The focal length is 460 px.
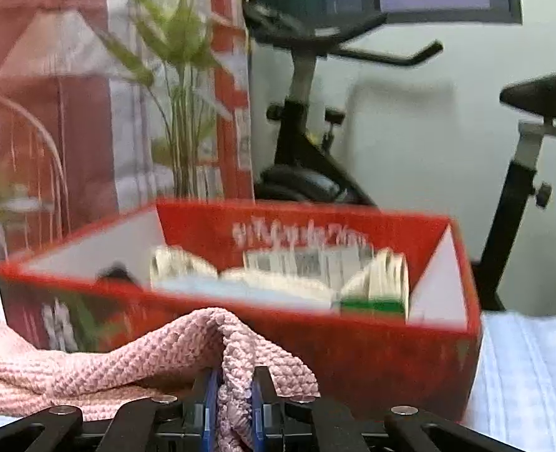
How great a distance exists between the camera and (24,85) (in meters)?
0.666

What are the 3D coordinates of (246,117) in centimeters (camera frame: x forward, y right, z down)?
(112.0, -7.3, -26.7)

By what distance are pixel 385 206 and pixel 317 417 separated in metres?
1.320

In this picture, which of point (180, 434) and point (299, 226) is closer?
point (180, 434)

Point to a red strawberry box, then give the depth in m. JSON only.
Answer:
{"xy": [380, 350], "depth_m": 0.208}

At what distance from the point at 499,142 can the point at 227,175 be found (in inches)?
28.69

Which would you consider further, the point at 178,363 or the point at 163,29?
the point at 163,29

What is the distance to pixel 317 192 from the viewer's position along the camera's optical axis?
117.1 cm

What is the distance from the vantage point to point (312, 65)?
113.8 cm

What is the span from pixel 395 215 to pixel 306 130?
0.817 m

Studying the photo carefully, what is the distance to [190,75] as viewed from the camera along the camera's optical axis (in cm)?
96.1

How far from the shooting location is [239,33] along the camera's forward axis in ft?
3.480

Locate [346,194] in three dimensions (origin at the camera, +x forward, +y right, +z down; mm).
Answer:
(1147, 170, -79)

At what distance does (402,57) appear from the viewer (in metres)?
1.199

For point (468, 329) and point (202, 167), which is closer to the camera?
point (468, 329)

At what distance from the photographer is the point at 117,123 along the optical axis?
834 mm

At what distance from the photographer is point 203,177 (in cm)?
103.1

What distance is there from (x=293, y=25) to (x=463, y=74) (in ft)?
1.591
